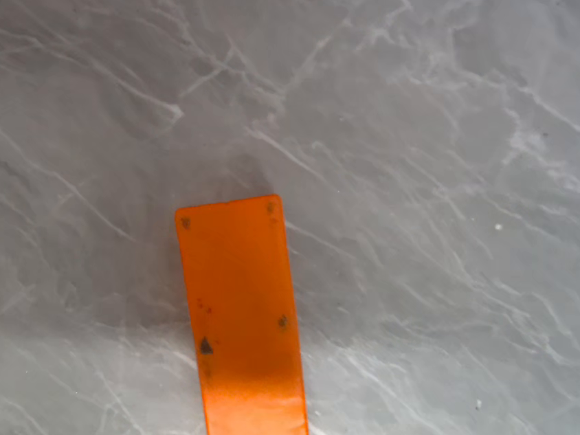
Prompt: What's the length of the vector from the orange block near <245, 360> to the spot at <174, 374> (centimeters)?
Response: 2.8 centimeters

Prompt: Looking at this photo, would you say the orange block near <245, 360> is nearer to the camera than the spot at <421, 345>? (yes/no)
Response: yes

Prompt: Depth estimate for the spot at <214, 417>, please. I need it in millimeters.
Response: 122 millimeters

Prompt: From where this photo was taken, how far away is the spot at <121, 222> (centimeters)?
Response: 13.3 centimeters

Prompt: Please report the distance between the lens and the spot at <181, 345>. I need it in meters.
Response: 0.136 meters

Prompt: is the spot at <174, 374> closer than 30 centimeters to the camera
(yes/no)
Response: yes

